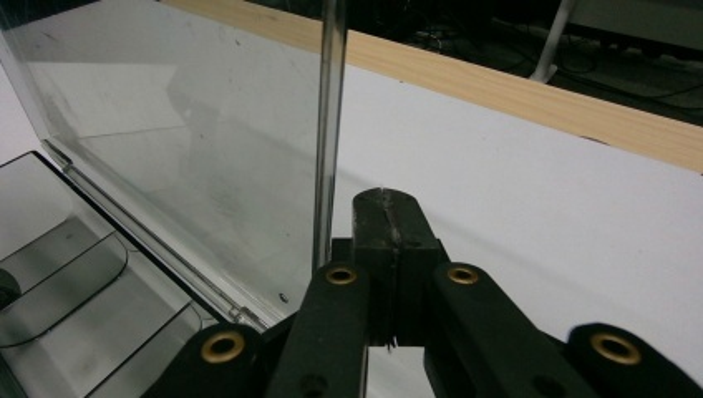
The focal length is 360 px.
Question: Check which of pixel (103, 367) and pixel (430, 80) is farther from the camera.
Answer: pixel (430, 80)

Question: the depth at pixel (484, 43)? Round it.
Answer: roughly 162 centimeters

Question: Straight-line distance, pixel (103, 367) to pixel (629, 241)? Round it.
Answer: roughly 25 centimeters

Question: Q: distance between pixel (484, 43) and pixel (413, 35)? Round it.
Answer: roughly 34 centimeters

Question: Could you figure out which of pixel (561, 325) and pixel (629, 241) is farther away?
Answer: pixel (629, 241)

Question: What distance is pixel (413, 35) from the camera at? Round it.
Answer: roughly 174 centimeters

